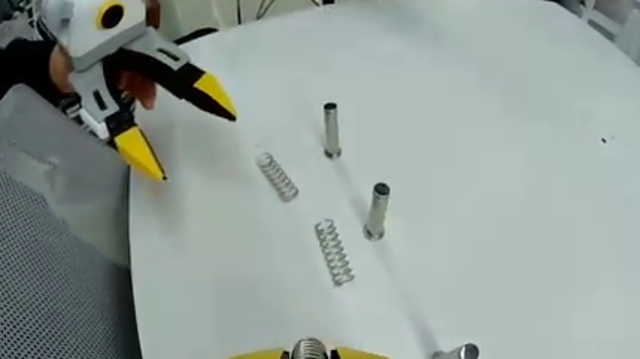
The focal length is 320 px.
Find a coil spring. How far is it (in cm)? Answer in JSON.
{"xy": [327, 234], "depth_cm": 25.1}
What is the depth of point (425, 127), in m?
0.308
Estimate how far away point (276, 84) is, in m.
0.377
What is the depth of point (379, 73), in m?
0.369
